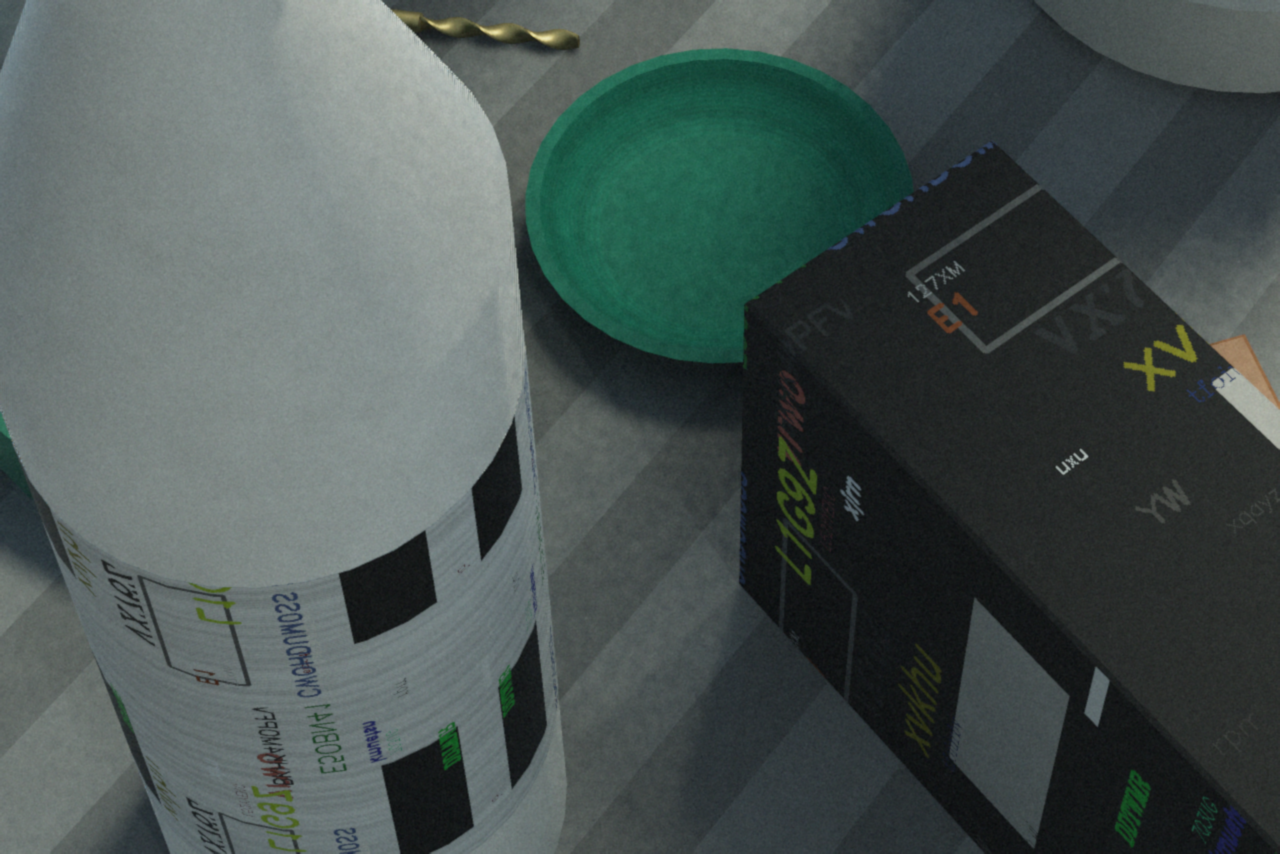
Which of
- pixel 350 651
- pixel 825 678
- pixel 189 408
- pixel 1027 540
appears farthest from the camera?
pixel 825 678

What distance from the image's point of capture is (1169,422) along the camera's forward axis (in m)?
0.479

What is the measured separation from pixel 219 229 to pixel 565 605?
22.8cm

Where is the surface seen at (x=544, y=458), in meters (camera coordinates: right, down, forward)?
(-0.019, 0.006, 0.594)

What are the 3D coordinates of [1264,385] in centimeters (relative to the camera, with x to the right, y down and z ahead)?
(12.0, -0.8, 56.3)

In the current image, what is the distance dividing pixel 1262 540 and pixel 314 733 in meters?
0.153

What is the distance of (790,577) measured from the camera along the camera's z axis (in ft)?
1.805

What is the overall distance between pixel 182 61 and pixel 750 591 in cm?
25.2

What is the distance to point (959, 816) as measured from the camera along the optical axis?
54.6 centimetres

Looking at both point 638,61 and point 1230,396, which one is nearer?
point 1230,396

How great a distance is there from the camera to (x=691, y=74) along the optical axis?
24.80 inches

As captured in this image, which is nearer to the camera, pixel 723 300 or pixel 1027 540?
pixel 1027 540

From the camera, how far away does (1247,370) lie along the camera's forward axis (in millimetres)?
565

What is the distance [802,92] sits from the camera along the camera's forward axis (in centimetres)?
62.7

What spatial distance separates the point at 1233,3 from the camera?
2.009 feet

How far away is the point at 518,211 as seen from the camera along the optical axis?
24.68 inches

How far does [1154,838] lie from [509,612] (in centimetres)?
11.2
